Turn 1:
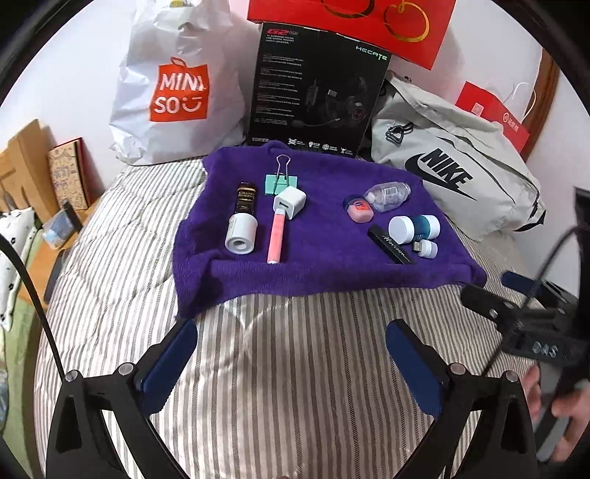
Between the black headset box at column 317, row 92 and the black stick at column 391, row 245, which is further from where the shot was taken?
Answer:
The black headset box
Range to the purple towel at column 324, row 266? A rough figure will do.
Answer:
19cm
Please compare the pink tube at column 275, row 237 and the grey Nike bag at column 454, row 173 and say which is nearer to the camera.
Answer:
The pink tube
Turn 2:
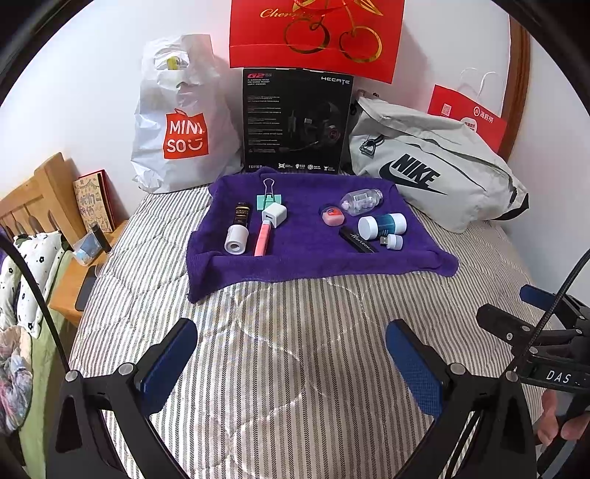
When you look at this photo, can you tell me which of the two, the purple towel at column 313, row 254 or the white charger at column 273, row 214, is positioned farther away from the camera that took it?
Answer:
The white charger
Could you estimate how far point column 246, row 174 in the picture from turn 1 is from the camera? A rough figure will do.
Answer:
29cm
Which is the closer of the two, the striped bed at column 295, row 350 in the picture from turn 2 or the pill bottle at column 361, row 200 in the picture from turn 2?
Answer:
The striped bed
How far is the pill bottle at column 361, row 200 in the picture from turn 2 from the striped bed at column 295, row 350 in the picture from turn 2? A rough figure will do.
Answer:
26cm
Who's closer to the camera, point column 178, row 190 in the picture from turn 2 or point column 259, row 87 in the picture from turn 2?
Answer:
Point column 259, row 87 in the picture from turn 2
